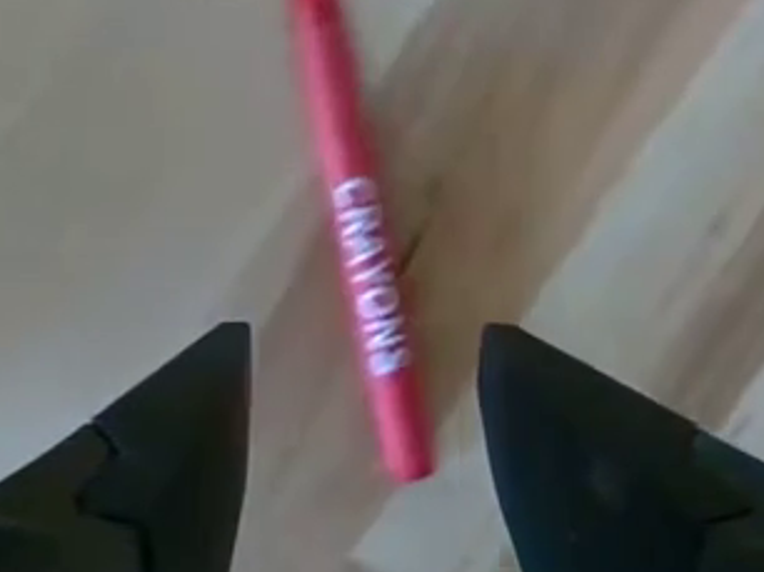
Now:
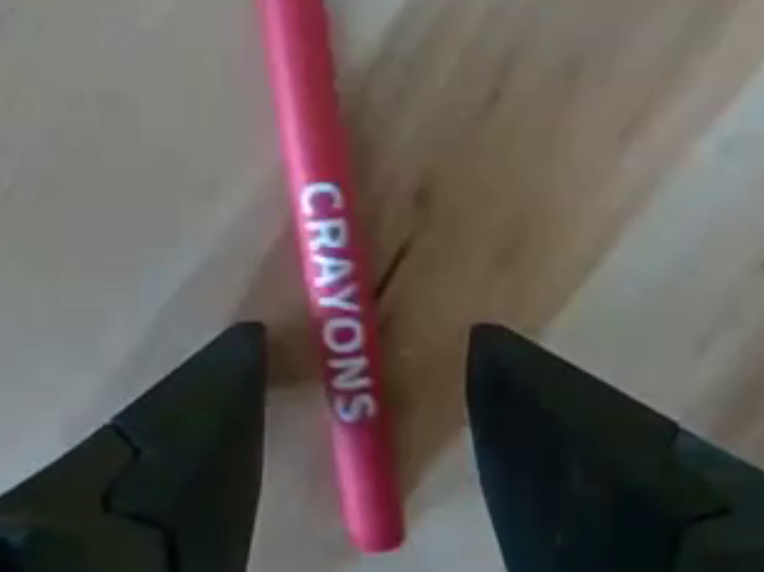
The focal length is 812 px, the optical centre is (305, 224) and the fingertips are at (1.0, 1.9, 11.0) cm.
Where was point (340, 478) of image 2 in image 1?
[378, 420]
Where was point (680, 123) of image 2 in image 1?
[638, 116]
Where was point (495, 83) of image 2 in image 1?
[488, 89]
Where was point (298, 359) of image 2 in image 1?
[341, 324]
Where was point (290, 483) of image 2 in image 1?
[339, 427]
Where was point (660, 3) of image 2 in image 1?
[617, 19]
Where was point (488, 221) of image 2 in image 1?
[490, 199]
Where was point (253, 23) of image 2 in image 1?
[288, 56]
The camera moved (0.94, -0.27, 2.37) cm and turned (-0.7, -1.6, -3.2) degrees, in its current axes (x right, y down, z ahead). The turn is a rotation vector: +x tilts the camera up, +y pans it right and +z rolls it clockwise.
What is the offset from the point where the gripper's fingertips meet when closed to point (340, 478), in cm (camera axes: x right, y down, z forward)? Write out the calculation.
Match in image 1: (378, 420)
Lens distortion: small
Without the rotation = (378, 420) rotated by (0.7, 1.6, 3.2) degrees = (390, 414)
Shift in y = 414 - 478 = -64 px
Pixels from centre = 414 - 224 = 190 px
Depth = (focal length × move down - pixels from centre × move ahead) / shift = (812 × (-0.27) - 190 × 2.37) / (-64) = (-219.24 - 450.3) / (-64) = -669.54 / (-64) = 10.5 cm
Right of the camera = (x - centre x) × depth / focal length = (340 - 305) × 10.5 / 812 = 0.5 cm
Down from the camera = (y - centre y) × depth / focal length = (478 - 224) × 10.5 / 812 = 3.3 cm
From the fingertips = (right, down, depth) - fingertips = (0.5, 3.3, 10.5) - (1.0, 1.9, 11.0) = (-0.5, 1.4, -0.5) cm
Would the fingertips close on that exact spot? maybe
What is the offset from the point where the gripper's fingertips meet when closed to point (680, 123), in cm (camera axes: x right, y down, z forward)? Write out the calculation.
Match in image 1: (638, 116)
Lens distortion: small
Without the rotation = (638, 116) rotated by (0.7, 1.6, 3.2) degrees = (671, 124)
Shift in x = 671 - 680 = -9 px, too small to triangulate
Estimated depth ≈ 11.0 cm
Right of the camera = (x - centre x) × depth / focal length = (680 - 305) × 11.0 / 812 = 5.1 cm
Down from the camera = (y - centre y) × depth / focal length = (123 - 224) × 11.0 / 812 = -1.4 cm
From the fingertips = (right, down, depth) - fingertips = (5.1, -1.4, 11.0) - (1.0, 1.9, 11.0) = (4.1, -3.3, 0.0) cm
Would the fingertips close on that exact spot? no
